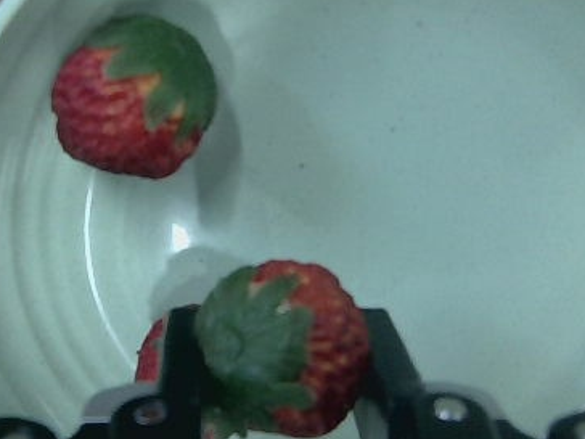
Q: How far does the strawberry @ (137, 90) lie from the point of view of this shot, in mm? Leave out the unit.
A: 137
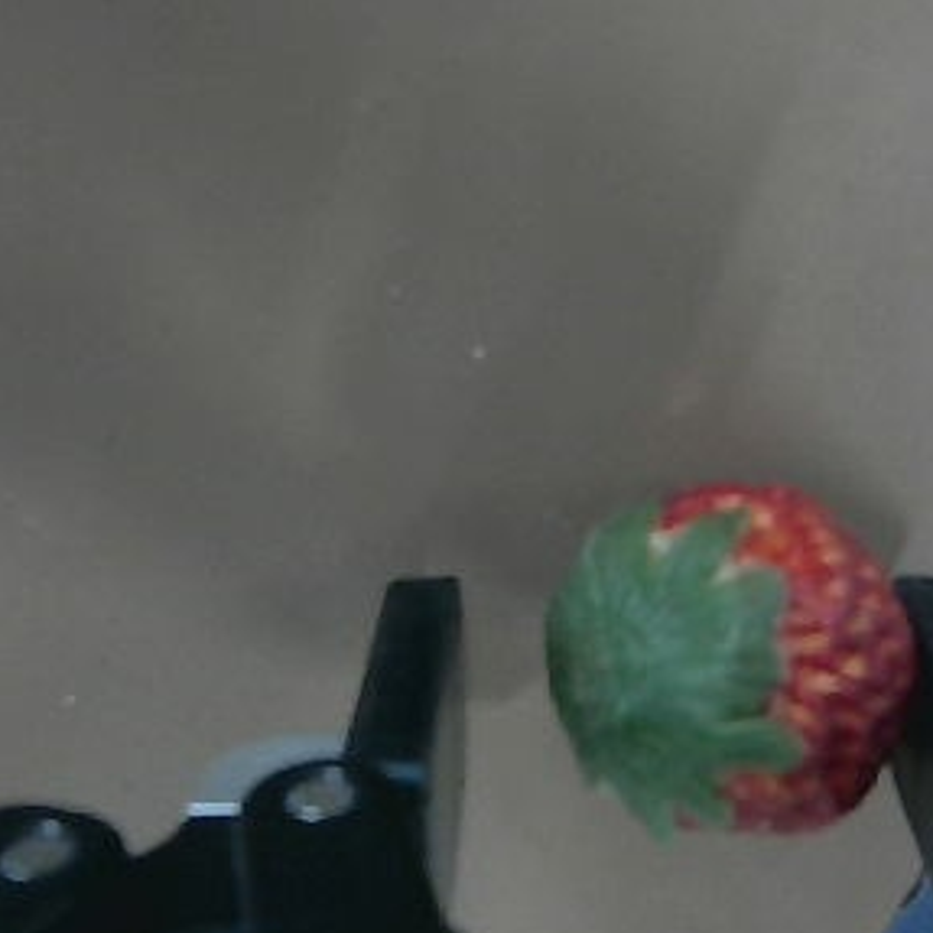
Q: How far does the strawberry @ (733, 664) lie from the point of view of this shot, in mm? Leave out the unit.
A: 125
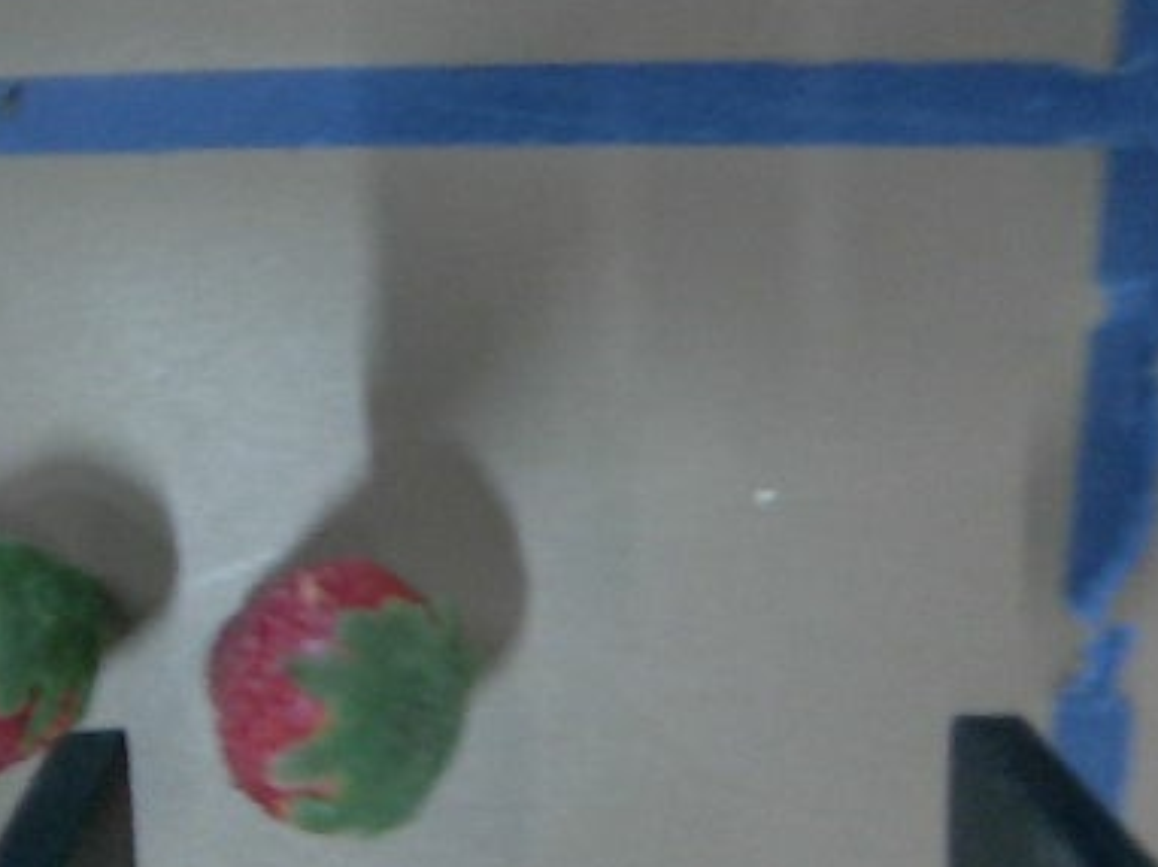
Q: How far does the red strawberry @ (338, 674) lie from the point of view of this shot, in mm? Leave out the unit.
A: 162
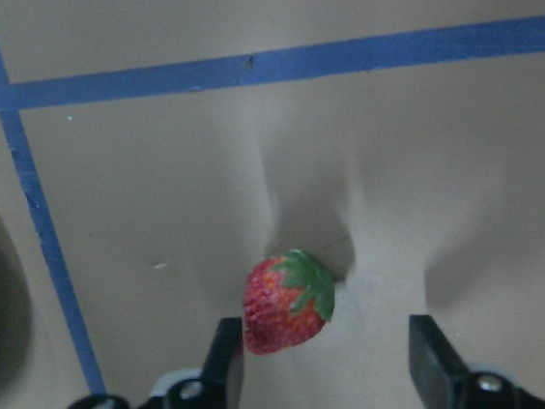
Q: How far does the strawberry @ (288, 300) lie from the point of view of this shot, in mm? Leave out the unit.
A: 143
